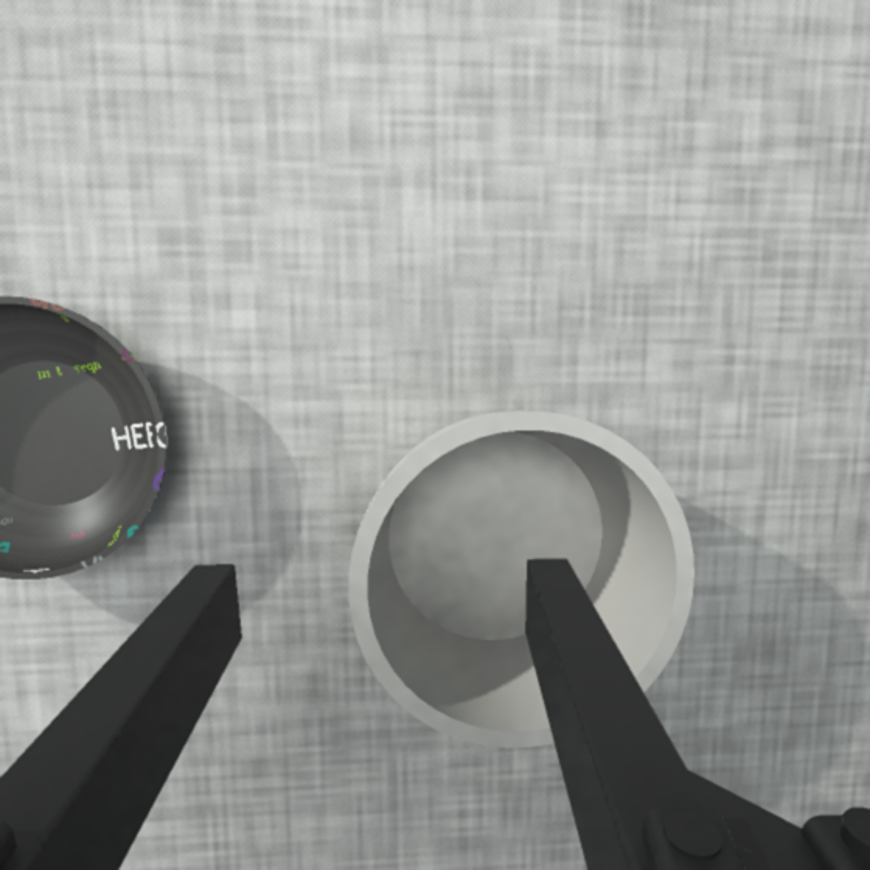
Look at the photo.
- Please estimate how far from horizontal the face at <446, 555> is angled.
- 0°.
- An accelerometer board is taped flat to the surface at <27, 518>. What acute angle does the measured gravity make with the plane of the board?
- 60°.
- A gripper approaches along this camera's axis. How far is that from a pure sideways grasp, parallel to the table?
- 81°.
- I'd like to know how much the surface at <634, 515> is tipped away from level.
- 82°.
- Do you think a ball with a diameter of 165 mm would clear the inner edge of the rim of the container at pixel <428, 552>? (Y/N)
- N.
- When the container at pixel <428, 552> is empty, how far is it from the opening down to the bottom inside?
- 44 mm.
